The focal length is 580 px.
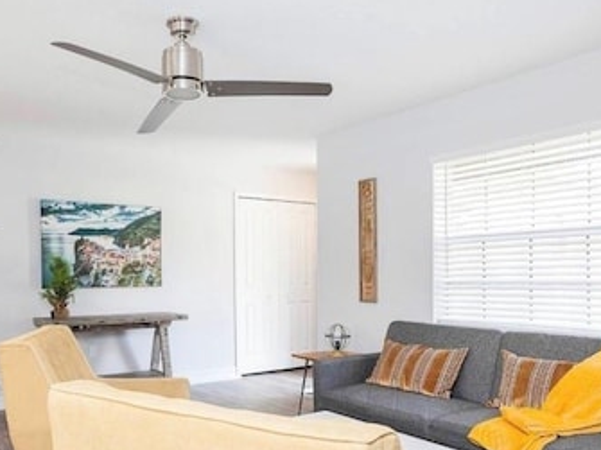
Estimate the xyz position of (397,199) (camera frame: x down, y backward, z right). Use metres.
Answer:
(-0.18, -4.47, 0.71)

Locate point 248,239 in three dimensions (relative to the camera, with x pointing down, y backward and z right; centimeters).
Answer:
(17, -636, -58)

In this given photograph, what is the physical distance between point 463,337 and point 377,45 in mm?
1836

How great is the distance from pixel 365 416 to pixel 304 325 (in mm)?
3419

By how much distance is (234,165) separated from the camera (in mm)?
6211

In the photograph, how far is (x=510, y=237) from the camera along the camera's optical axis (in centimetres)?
384

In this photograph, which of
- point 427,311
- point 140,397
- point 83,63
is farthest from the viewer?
point 427,311

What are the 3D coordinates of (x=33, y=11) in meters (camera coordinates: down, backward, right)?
(-0.97, -2.64, -1.22)

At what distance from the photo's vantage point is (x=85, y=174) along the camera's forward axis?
17.2 feet

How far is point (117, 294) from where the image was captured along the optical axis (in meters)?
5.34

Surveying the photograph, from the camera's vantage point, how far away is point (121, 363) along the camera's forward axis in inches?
209

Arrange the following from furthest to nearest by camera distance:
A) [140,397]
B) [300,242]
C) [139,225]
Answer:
[300,242], [139,225], [140,397]

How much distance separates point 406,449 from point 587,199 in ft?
6.05

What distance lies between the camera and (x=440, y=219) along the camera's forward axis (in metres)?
4.22

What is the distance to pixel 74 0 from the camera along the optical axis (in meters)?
2.55

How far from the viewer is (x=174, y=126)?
4764mm

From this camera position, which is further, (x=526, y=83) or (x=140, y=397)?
(x=526, y=83)

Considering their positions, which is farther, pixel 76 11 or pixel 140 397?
pixel 76 11

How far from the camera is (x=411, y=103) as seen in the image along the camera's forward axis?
14.1 feet

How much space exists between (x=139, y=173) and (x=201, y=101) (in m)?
1.75

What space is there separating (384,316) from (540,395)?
1.54 meters

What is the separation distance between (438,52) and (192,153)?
303cm

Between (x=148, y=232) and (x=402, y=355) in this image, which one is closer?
(x=402, y=355)
